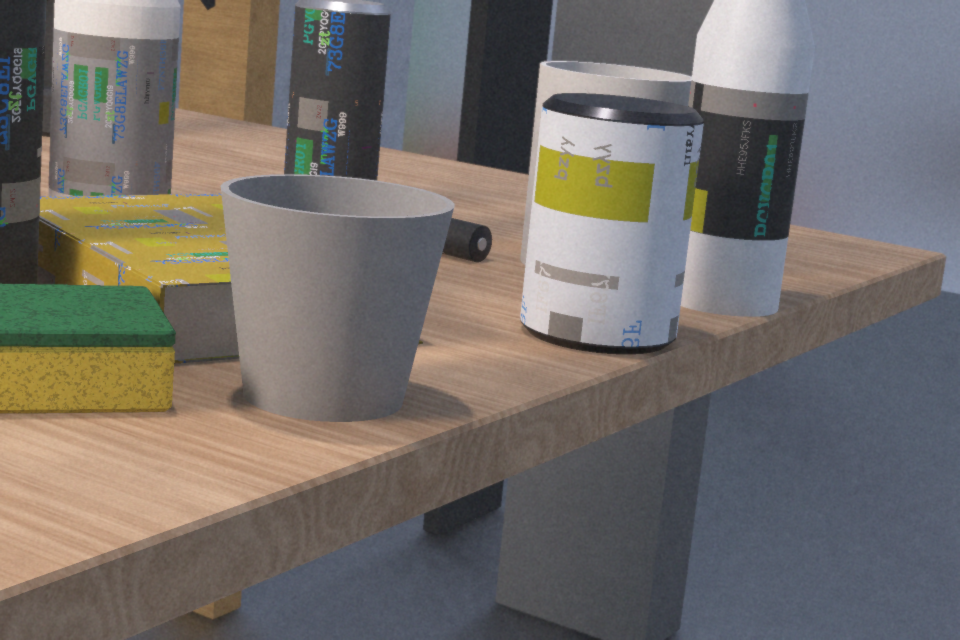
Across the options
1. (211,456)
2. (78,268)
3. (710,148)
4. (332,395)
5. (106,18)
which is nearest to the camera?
(211,456)

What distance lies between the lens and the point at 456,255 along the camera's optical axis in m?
0.925

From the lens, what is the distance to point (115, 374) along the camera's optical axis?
59.5cm

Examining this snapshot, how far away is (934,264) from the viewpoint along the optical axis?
3.540ft

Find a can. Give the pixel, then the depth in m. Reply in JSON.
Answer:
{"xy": [610, 222], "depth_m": 0.734}

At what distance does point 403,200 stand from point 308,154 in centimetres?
27.3

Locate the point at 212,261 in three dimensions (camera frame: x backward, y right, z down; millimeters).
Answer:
(-709, -114, -25)

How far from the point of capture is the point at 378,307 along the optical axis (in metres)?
0.602

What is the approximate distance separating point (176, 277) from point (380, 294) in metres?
0.114

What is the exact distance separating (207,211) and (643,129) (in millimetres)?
228

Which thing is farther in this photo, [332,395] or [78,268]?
[78,268]

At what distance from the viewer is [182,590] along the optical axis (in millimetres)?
504

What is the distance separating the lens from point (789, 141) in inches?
33.04

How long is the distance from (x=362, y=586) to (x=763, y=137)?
5.897 feet

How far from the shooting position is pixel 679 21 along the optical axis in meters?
2.204

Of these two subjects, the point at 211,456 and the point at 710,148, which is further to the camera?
the point at 710,148

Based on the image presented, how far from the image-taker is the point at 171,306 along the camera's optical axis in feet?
2.182

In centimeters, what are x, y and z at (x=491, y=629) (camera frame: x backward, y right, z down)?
(-242.0, 1.7, 45.1)
